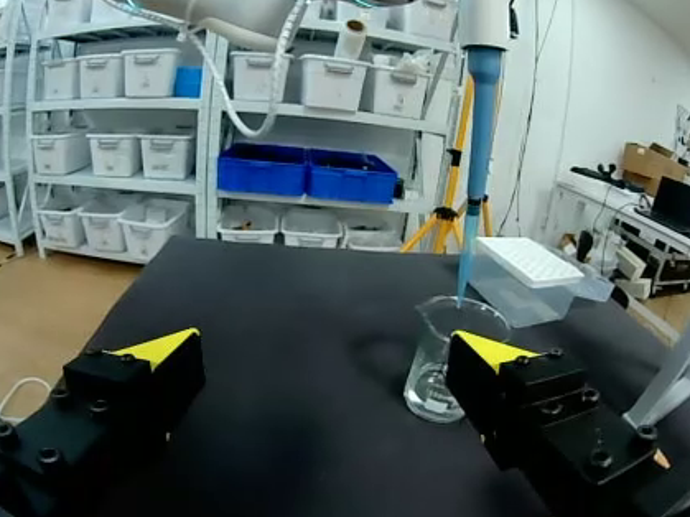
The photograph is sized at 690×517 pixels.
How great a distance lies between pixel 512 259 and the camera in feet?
1.27

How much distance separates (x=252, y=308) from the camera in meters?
0.36

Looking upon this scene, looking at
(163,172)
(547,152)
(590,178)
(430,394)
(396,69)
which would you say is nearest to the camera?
(430,394)

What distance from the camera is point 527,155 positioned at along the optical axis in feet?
7.33

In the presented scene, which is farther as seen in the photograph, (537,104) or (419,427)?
(537,104)

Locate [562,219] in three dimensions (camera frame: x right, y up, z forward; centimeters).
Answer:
(172.4, 25.2, 235.1)

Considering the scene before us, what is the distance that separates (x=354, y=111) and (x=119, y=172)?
1.25 meters

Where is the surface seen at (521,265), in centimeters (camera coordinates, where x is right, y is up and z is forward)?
(20.8, -1.4, 37.3)

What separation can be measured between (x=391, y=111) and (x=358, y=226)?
792 mm

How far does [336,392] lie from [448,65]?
197.2 cm

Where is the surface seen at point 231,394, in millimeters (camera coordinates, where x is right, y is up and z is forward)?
(-85, -107, 244)

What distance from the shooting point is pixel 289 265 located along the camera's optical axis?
458mm

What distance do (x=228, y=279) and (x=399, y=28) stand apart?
1569 millimetres

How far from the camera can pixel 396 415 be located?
0.812ft

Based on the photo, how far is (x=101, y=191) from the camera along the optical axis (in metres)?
1.80

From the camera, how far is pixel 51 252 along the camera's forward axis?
5.428 feet

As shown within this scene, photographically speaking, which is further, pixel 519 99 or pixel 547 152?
pixel 547 152

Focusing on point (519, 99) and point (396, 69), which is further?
point (519, 99)

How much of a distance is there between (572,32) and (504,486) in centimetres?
304.5

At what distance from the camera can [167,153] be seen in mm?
1506

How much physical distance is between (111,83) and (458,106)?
5.704 ft

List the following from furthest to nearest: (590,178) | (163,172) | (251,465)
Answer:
1. (590,178)
2. (163,172)
3. (251,465)

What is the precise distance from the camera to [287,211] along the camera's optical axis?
197.7cm
